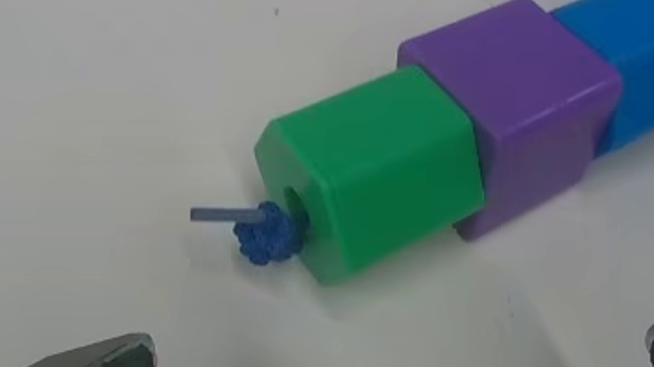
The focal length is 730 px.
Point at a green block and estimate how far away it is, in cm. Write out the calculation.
Position in the image: (368, 176)
Opposite edges: (290, 210), (469, 117)
Apparent size = sqrt((469 - 290)^2 + (210 - 117)^2) = 202 px
True size: about 3.5 cm
Distance from the camera = focal length * true size / apparent size = 730 * 3.5 / 202 = 12.6 cm
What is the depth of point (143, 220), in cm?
14.5
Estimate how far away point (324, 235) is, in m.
0.125
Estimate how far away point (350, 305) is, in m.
0.137
